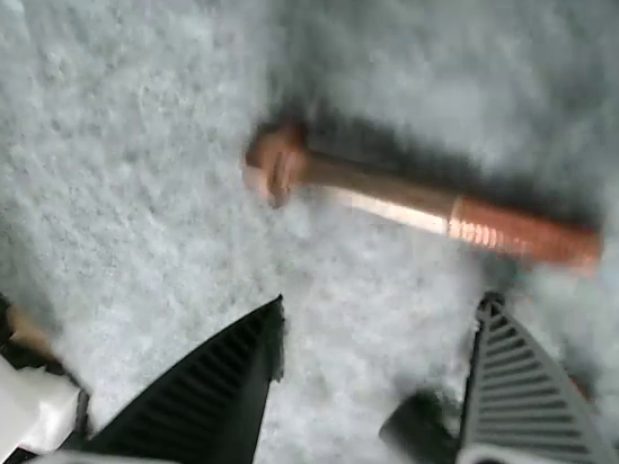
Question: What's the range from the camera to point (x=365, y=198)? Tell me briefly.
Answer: About 120 mm from the camera.

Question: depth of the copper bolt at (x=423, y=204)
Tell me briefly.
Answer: 115 mm or so.

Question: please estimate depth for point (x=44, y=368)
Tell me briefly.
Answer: Depth: 234 mm.

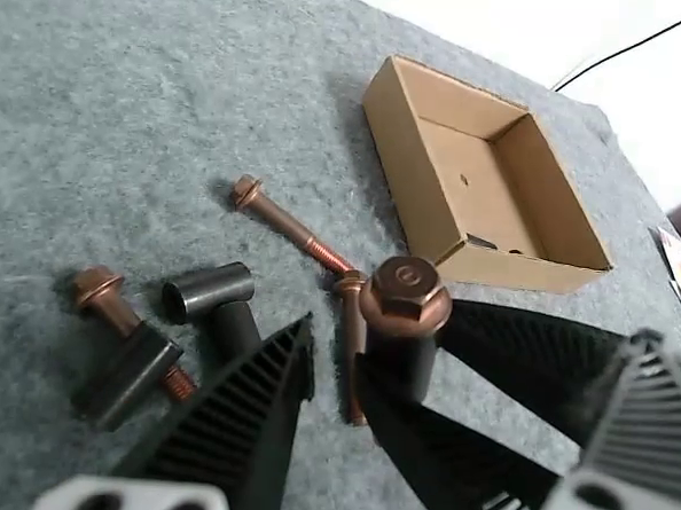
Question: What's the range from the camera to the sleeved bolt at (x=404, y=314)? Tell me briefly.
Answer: About 107 mm from the camera.

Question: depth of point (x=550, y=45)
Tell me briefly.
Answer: 602 mm or so.

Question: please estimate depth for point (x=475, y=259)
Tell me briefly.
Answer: Depth: 294 mm.

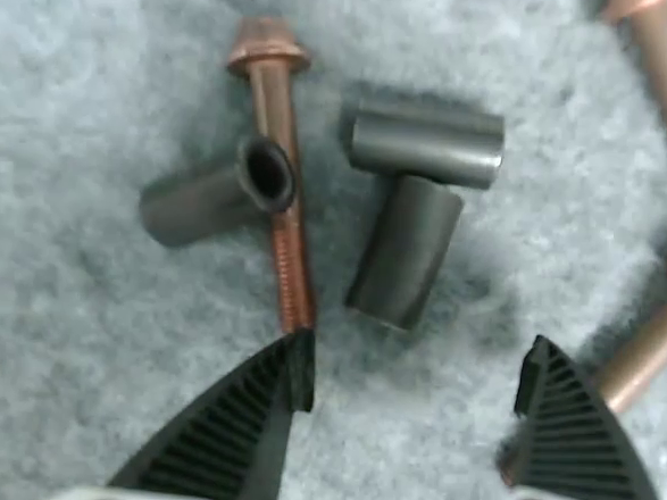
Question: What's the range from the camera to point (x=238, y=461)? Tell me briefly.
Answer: About 85 mm from the camera.

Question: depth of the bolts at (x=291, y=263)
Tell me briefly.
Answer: 123 mm or so.

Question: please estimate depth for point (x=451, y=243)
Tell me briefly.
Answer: Depth: 127 mm.

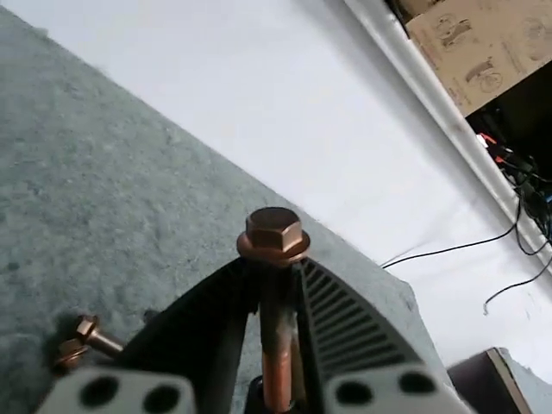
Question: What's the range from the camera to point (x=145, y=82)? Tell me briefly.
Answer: About 435 mm from the camera.

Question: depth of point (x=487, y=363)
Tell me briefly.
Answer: 1024 mm or so.

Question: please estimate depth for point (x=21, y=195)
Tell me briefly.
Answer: Depth: 261 mm.

